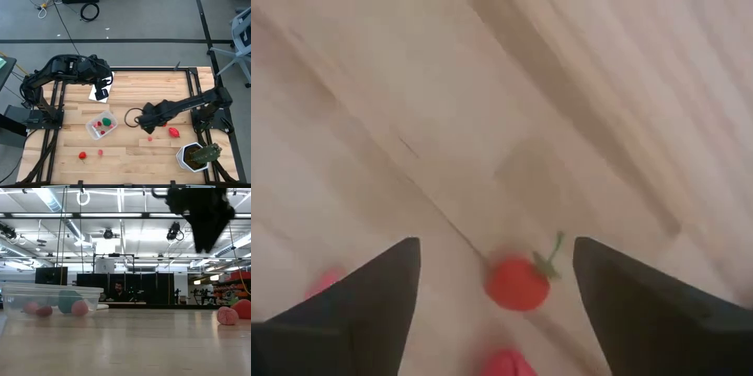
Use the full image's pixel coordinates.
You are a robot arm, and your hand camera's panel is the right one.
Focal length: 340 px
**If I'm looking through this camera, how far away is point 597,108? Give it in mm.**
265

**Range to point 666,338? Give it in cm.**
6.8

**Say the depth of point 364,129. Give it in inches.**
8.5

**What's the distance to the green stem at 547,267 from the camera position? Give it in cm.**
26.6

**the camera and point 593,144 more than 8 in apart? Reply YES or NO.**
YES.

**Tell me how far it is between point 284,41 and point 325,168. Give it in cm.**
8.2

